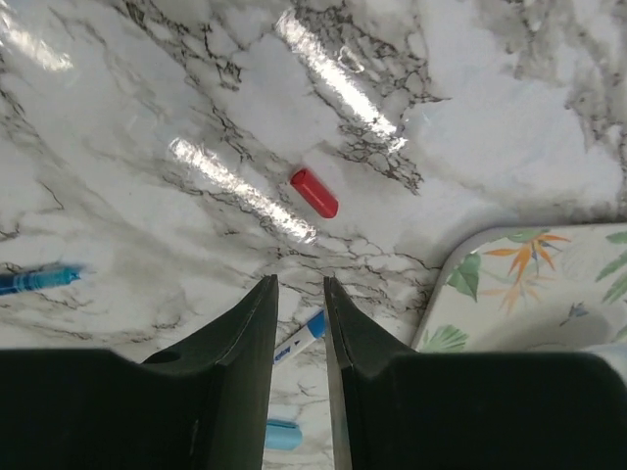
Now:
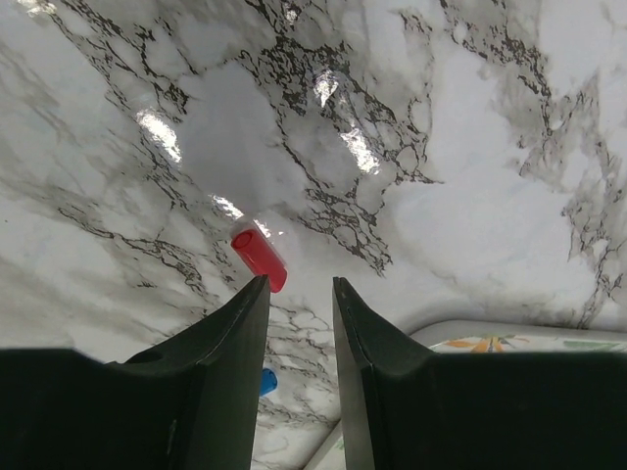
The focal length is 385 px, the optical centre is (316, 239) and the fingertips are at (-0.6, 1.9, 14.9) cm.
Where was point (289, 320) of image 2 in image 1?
[347, 249]
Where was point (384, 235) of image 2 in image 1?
[411, 155]
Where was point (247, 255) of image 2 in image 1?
[304, 189]
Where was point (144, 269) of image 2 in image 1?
[228, 218]
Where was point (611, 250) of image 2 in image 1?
[626, 134]
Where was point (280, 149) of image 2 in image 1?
[313, 96]
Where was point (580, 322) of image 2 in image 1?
[618, 215]
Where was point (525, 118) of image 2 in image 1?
[506, 27]
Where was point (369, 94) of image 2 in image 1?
[372, 36]
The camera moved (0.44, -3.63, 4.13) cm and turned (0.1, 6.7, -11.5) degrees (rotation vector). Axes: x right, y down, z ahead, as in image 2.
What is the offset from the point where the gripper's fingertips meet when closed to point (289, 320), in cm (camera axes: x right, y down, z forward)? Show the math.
Same point in image 1: (347, 249)
Lens distortion: small
Without the rotation = (347, 249) rotated by (-0.1, -6.7, 11.5) degrees = (300, 251)
Shift in y = 251 − 320 = -69 px
Pixels from centre = 251 − 239 = 12 px
Depth = (focal length × move down − pixels from centre × move ahead) / shift = (385 × (-3.63) − 12 × 4.13) / (-69) = (-1397.55 − 49.56) / (-69) = -1447.11 / (-69) = 21.0 cm
Right of the camera = (x − centre x) × depth / focal length = (289 − 316) × 21.0 / 385 = -1.5 cm
Down from the camera = (y − centre y) × depth / focal length = (320 − 239) × 21.0 / 385 = 4.4 cm
From the fingertips = (right, down, depth) − fingertips = (-1.5, 4.4, 21.0) − (-0.6, 1.9, 14.9) = (-0.9, 2.5, 6.1) cm
Between the fingers? no
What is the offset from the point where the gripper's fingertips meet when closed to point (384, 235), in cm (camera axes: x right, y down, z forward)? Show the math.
Same point in image 1: (411, 155)
Lens distortion: small
Without the rotation = (411, 155) rotated by (-0.1, -6.7, 11.5) degrees = (379, 173)
Shift in y = 173 − 235 = -62 px
Pixels from centre = 173 − 239 = -66 px
Depth = (focal length × move down − pixels from centre × move ahead) / shift = (385 × (-3.63) − (-66) × 4.13) / (-62) = (-1397.55 − (-272.58)) / (-62) = -1124.97 / (-62) = 18.1 cm
Right of the camera = (x − centre x) × depth / focal length = (384 − 316) × 18.1 / 385 = 3.2 cm
Down from the camera = (y − centre y) × depth / focal length = (235 − 239) × 18.1 / 385 = -0.2 cm
From the fingertips = (right, down, depth) − fingertips = (3.2, -0.2, 18.1) − (-0.6, 1.9, 14.9) = (3.8, -2.1, 3.2) cm
Between the fingers? no
